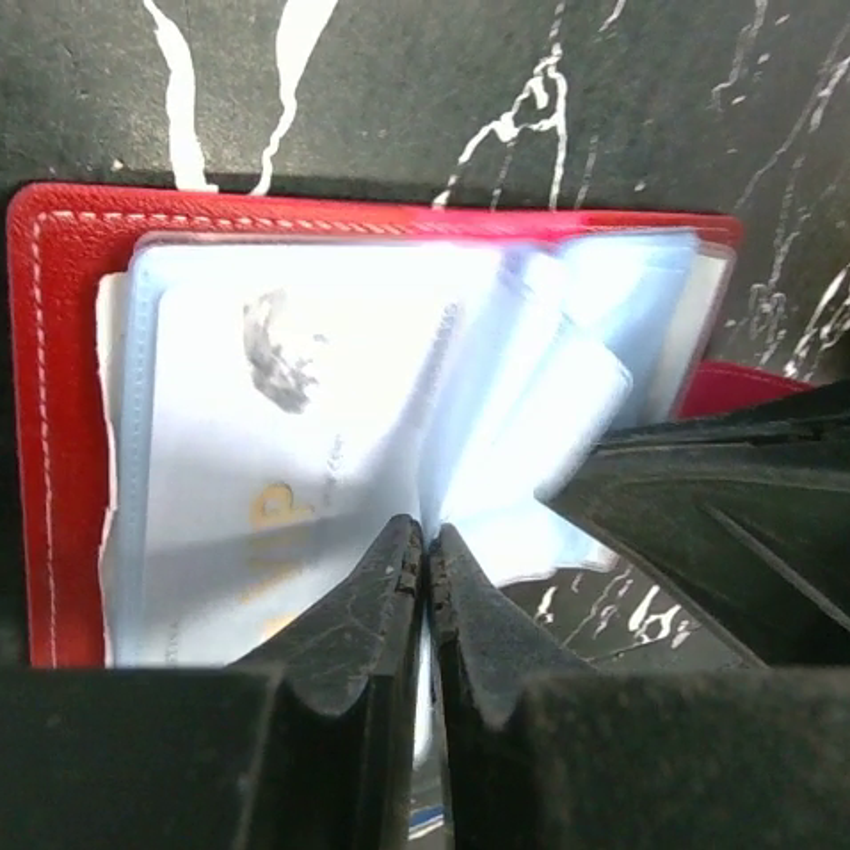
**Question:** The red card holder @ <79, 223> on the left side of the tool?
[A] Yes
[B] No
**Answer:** A

